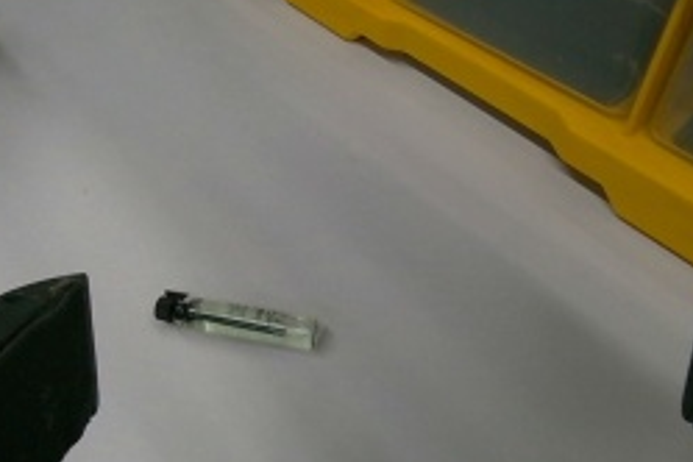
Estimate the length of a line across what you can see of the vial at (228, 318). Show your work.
Physical size ≈ 5.2 cm
Opposite edges: (158, 305), (319, 336)
Size in pixels = sqrt((319 - 158)^2 + (336 - 305)^2) = 164 px
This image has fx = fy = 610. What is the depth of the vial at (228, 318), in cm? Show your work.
Distance from the camera = focal length * physical size / size in pixels = 610 * 5.2 / 164 = 19.3 cm
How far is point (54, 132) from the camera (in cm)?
26.0
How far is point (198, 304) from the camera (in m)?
0.19
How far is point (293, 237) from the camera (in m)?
0.21
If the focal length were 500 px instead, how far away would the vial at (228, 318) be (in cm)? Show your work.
Distance from the camera = focal length * physical size / size in pixels = 500 * 5.2 / 164 = 15.9 cm
